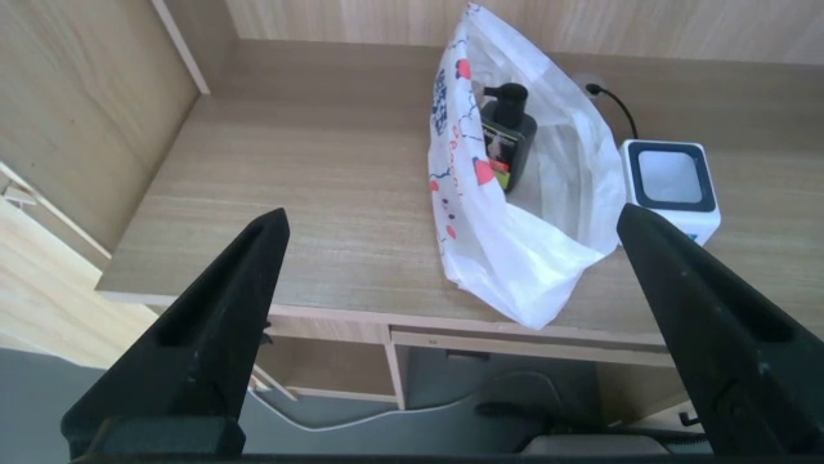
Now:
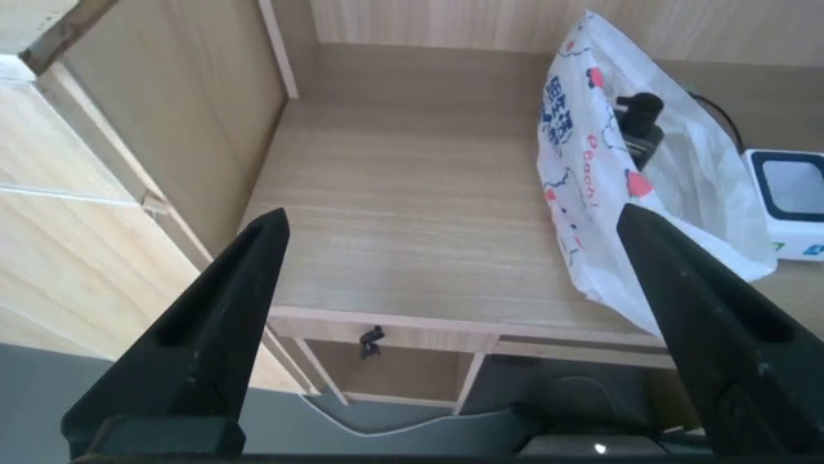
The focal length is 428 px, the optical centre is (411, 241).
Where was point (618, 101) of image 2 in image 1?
[485, 91]
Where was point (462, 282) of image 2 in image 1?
[339, 272]
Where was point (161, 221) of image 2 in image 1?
[32, 211]
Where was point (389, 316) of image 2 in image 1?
hidden
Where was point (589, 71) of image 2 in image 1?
[458, 62]
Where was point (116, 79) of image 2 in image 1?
out of view
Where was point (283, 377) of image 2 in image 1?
hidden
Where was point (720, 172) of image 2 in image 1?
[596, 161]
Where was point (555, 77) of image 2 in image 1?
[442, 70]
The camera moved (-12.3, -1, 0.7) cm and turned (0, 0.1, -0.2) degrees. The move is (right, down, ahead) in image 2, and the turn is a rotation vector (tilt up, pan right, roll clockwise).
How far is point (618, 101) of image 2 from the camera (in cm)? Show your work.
In image 1: (485, 91)
Lens distortion: small
Corrected for the turn = (485, 91) rotated by (0, -0.1, 0.2) degrees = (485, 91)
Parallax in x = 485 − 618 = -133 px
Pixels from centre = 485 − 411 = 74 px
Depth = (focal length × move right − pixels from centre × move ahead) ÷ parallax = (428 × (-12.3) − 74 × 0.7) ÷ (-133) = (-5264.4 − 51.8) ÷ (-133) = -5316.2 ÷ (-133) = 40.0 cm
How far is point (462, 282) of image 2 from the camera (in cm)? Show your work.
In image 1: (339, 272)
Lens distortion: small
Corrected for the turn = (339, 272) rotated by (0, -0.1, 0.2) degrees = (338, 272)
Parallax in x = 338 − 462 = -124 px
Pixels from centre = 338 − 411 = -73 px
Depth = (focal length × move right − pixels from centre × move ahead) ÷ parallax = (428 × (-12.3) − (-73) × 0.7) ÷ (-124) = (-5264.4 − (-51.1)) ÷ (-124) = -5213.3 ÷ (-124) = 42.0 cm
